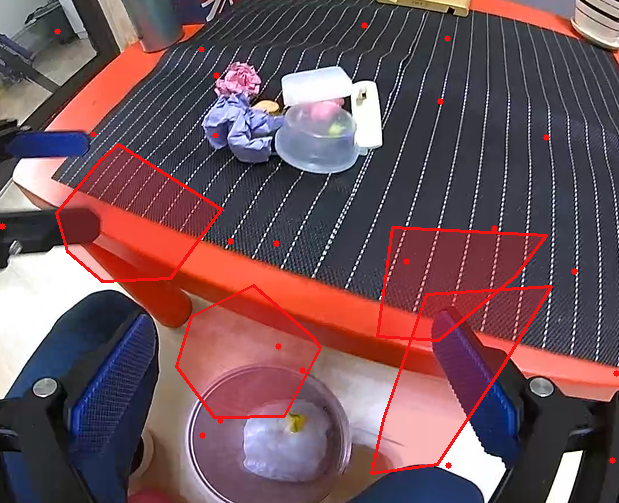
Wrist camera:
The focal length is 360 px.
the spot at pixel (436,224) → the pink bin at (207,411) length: 39.9 centimeters
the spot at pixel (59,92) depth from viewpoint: 115.7 centimeters
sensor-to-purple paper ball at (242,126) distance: 22.5 centimeters
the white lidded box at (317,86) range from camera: 26.2 centimeters
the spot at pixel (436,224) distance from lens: 21.2 centimeters
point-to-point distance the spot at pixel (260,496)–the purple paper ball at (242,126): 47.3 centimeters
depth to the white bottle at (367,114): 25.9 centimeters
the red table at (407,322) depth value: 18.4 centimeters
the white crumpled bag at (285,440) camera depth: 54.1 centimeters
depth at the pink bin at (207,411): 44.5 centimeters
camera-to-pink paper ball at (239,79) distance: 27.9 centimeters
